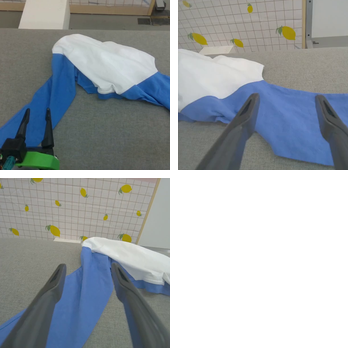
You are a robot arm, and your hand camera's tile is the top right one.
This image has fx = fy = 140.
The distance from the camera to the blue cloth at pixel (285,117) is 8.4 in.
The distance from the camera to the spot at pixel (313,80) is 11.0 in.
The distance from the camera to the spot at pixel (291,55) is 14.9 in.
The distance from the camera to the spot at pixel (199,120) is 9.0 in.
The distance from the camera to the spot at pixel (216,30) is 35.9 in.
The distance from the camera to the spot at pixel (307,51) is 15.2 in.
